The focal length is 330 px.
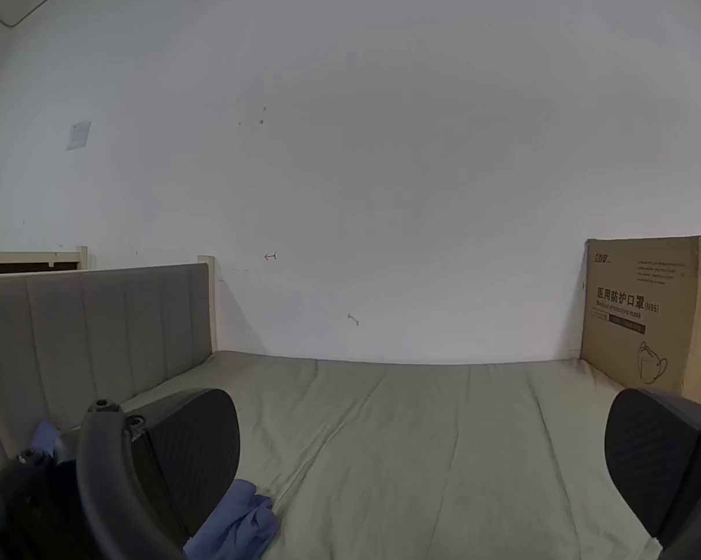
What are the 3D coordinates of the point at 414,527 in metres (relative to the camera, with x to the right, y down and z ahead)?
(0.075, 0.393, 0.421)

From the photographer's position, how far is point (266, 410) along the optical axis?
83.5 centimetres

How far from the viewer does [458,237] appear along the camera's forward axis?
1150 millimetres

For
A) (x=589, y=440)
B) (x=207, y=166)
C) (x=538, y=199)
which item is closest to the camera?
(x=589, y=440)

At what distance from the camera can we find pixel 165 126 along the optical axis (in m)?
1.315

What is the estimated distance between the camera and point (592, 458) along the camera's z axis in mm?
492

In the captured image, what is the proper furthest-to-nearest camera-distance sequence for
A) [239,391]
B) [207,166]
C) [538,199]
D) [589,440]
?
1. [207,166]
2. [538,199]
3. [239,391]
4. [589,440]

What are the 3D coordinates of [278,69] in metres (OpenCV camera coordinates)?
(-0.349, -0.873, 1.200)

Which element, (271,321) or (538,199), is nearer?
(538,199)

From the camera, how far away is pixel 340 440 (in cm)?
69.9

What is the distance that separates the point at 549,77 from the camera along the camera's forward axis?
100.4 cm

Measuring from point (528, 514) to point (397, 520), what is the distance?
212mm

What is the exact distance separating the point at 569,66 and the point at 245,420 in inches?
68.38

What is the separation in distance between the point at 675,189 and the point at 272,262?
1.811 meters

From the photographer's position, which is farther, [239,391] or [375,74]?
[375,74]

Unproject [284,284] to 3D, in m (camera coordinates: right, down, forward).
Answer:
(-0.258, 0.021, 1.275)

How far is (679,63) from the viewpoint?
807 millimetres

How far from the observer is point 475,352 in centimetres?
118.0

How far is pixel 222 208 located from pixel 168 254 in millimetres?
351

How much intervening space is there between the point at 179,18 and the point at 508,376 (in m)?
2.297

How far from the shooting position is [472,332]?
46.25 inches

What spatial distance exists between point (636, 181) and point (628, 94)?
427mm
